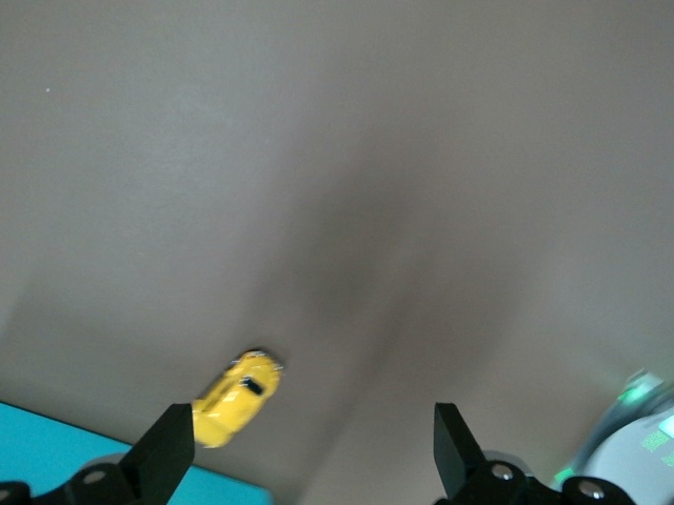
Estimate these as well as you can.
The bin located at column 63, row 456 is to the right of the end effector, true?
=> no
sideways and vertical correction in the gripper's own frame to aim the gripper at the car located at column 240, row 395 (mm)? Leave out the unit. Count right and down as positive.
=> (-83, 84)
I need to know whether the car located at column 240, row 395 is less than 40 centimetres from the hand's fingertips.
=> yes
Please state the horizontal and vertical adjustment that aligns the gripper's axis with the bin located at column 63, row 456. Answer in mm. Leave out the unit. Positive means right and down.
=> (-223, 121)
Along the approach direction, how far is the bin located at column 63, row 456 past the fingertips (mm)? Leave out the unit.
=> 167
